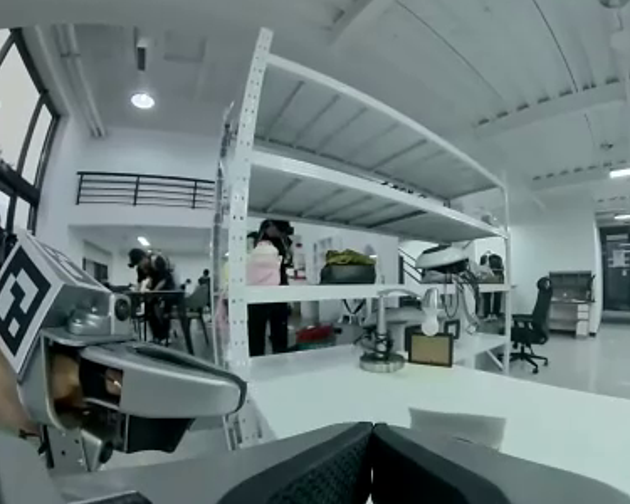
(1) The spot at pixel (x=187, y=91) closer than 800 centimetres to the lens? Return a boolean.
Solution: True
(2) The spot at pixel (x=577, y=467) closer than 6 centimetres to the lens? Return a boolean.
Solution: False
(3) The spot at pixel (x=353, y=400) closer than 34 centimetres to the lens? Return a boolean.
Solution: False
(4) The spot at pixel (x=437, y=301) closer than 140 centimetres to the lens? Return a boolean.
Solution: True
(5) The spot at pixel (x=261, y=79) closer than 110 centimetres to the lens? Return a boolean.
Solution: True
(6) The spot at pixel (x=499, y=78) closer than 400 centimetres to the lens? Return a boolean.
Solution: True
